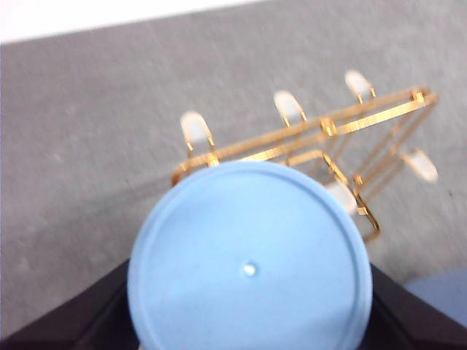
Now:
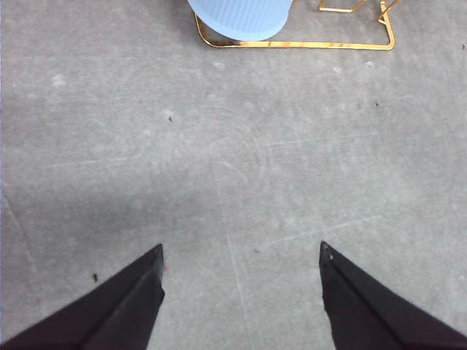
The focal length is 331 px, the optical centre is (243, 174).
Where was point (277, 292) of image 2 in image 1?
out of view
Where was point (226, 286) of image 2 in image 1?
out of view
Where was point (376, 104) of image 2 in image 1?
hidden
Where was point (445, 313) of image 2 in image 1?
out of view
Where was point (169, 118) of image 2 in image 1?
out of view
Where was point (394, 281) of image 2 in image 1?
out of view
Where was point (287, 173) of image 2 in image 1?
out of view
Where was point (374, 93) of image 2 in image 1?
hidden
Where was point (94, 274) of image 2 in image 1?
out of view
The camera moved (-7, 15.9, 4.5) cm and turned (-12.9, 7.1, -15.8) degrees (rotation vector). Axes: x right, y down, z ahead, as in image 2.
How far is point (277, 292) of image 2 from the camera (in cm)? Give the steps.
In image 1: out of view, so can't triangulate
Depth by eye ≈ 25.5 cm
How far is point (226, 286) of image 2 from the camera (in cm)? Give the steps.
In image 1: out of view, so can't triangulate
Depth by eye ≈ 24.3 cm
